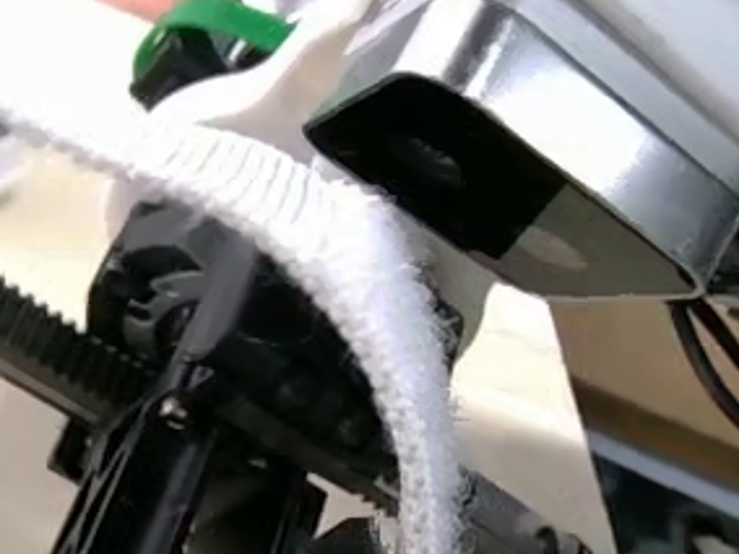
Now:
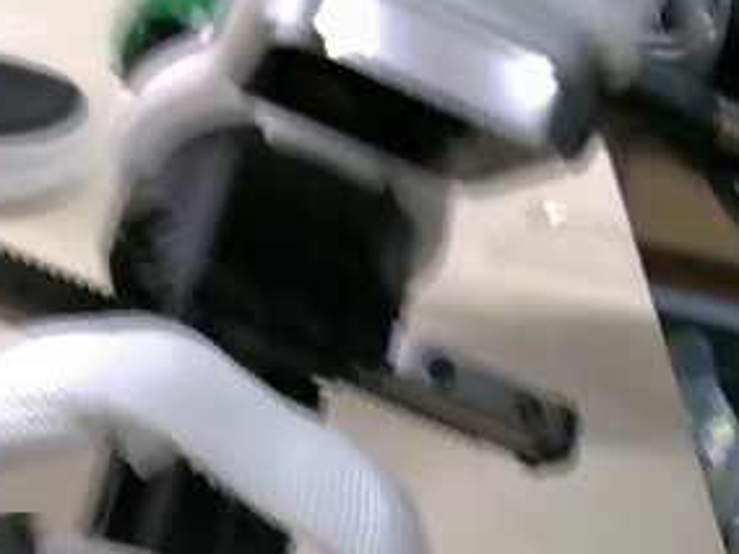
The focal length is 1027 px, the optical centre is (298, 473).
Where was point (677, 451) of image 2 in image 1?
out of view
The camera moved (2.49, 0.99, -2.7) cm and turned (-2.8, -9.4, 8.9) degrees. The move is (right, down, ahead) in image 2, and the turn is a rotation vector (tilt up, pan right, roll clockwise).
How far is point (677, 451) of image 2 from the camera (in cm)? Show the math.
Match in image 1: out of view, so can't triangulate
Depth by eye ~ 28.1 cm
